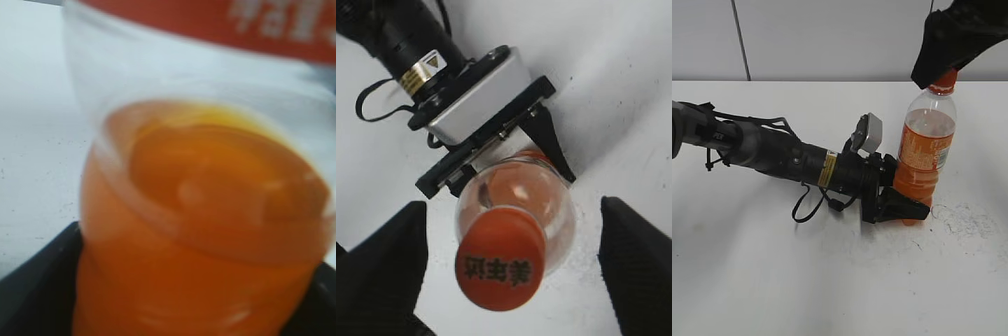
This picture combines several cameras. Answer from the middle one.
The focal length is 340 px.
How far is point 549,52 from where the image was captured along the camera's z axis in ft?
1.080

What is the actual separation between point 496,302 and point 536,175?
0.067m

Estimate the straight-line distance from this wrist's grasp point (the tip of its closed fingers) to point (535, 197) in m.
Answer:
0.028

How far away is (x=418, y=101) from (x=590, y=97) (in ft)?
0.527

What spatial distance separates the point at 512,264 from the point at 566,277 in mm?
262

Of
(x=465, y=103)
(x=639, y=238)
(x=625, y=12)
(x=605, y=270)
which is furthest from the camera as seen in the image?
(x=625, y=12)

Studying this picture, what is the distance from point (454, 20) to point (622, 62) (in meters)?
0.171

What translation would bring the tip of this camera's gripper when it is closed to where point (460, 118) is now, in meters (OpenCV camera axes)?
(-0.029, -0.050, 0.079)

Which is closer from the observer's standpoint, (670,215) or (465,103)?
(465,103)

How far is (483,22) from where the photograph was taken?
339 mm

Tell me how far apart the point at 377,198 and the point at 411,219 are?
0.298m

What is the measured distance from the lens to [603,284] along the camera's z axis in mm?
338

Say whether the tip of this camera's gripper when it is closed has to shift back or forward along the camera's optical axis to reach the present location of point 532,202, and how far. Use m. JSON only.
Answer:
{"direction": "forward", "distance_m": 0.022}

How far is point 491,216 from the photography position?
0.359 ft

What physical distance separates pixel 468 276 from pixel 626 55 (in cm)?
28.1

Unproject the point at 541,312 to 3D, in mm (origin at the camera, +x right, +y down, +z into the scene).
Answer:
(39, 146, 354)

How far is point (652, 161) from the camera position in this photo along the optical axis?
1.044 feet

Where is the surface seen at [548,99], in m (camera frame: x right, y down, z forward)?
(0.044, -0.067, 0.333)

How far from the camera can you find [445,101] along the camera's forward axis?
0.661ft

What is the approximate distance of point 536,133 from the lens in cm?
28.8

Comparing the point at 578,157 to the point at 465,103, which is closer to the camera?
the point at 465,103

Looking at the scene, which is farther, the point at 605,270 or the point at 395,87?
the point at 395,87

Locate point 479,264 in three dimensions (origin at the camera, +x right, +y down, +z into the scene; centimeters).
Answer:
(-0.7, 2.9, 10.4)

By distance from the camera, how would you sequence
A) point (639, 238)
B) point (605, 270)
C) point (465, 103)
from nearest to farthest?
point (639, 238), point (605, 270), point (465, 103)

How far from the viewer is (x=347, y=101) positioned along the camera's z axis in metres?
0.376

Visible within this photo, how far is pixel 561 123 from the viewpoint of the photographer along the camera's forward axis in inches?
13.10

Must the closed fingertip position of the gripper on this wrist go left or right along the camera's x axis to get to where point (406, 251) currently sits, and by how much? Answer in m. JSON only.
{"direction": "left", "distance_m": 0.031}
